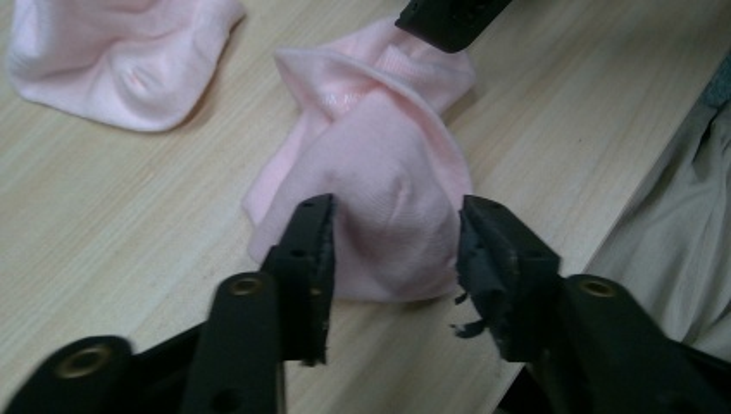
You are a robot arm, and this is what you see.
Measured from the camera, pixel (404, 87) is 10 cm away.
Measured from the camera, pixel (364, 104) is 10 cm away.
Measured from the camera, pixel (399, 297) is 10 cm away.
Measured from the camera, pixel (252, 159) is 15 cm away.
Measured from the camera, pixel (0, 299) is 14 cm away.
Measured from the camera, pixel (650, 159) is 13 cm away.
